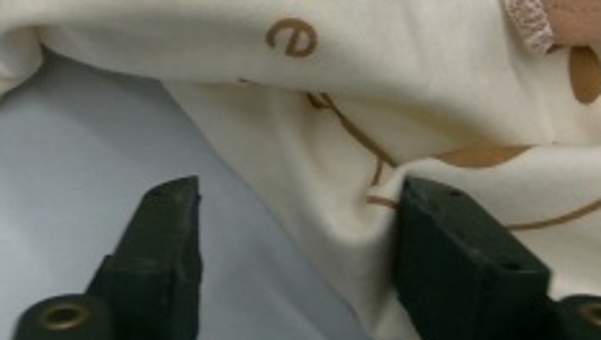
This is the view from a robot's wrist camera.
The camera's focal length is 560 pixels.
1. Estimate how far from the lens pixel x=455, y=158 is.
I'd estimate 0.103 meters.
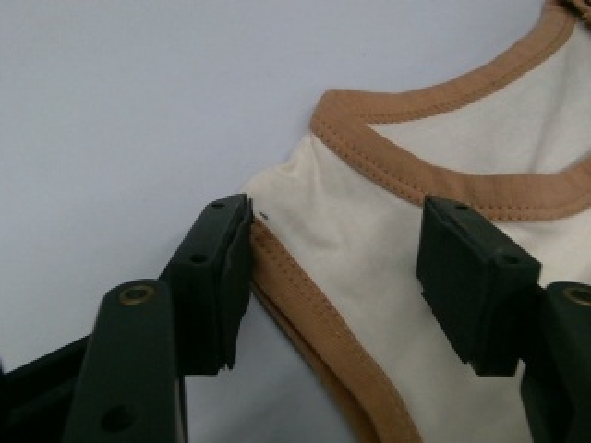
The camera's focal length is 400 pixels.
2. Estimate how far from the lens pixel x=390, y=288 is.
I'd estimate 0.100 meters.
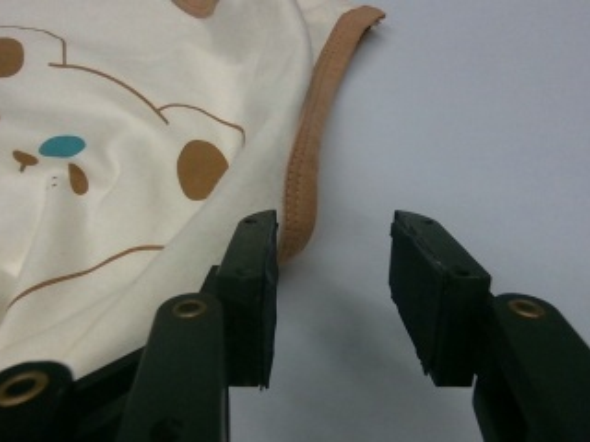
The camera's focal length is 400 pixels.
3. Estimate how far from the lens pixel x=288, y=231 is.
I'd estimate 0.116 meters.
